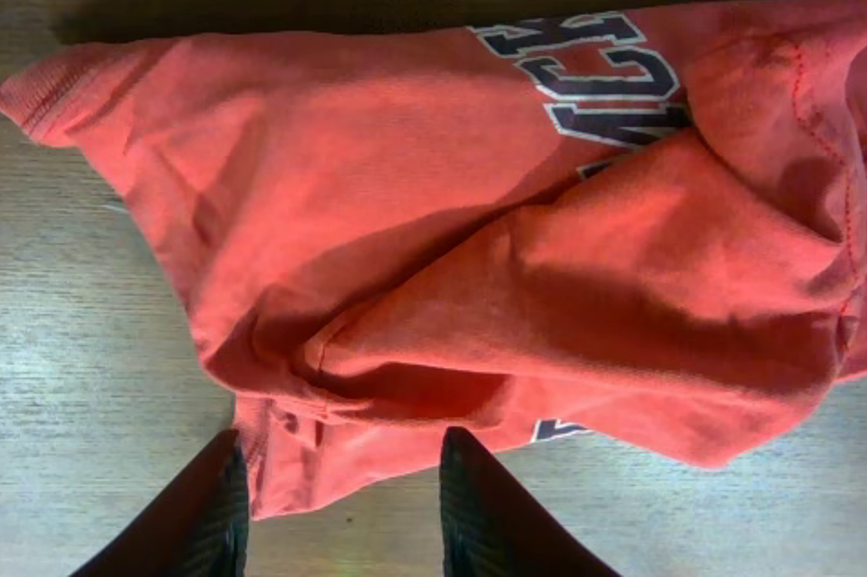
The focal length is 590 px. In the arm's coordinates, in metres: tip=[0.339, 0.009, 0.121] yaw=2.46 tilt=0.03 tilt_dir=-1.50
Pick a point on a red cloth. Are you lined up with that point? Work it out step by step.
Red cloth: at (428, 285)
Going straight down, the gripper lands at: (351, 228)
Gap right in the picture ≈ 0.024 m
Gap up in the picture ≈ -0.015 m
Picture right, in the arm's axes = (cos(yaw), sin(yaw)) = (cos(2.46), sin(2.46)) = (-0.777, 0.630)
Picture up, in the arm's axes = (-sin(yaw), cos(yaw)) = (-0.630, -0.777)
Move = gap right · picture right + gap up · picture up = 0.024 · (-0.777, 0.630) + (-0.015) · (-0.630, -0.777) = (-0.009, 0.027) m
Target = tip + move = (0.339, 0.009) + (-0.009, 0.027) = (0.330, 0.036) m
Distance to move = √((-0.009)² + 0.027²) = 0.028 m
Lined up (within 0.02 m)? 0.028 ≥ 0.02, so no
